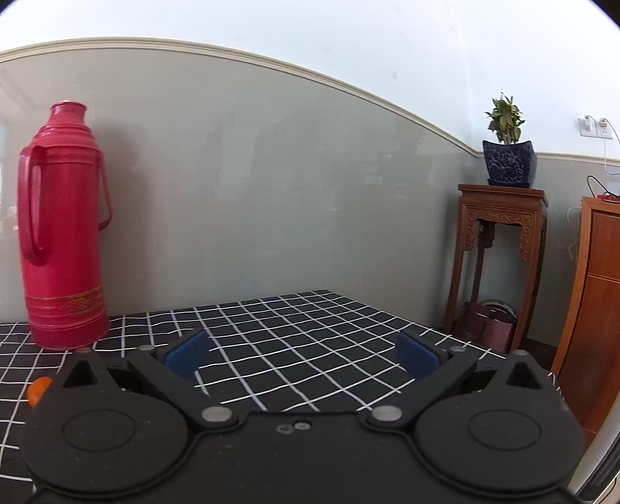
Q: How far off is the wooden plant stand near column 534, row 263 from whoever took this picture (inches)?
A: 25.5 inches
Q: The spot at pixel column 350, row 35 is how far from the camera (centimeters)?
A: 64.3 centimeters
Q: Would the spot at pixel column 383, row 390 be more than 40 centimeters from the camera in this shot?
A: No
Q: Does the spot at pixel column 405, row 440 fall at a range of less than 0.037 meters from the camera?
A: No
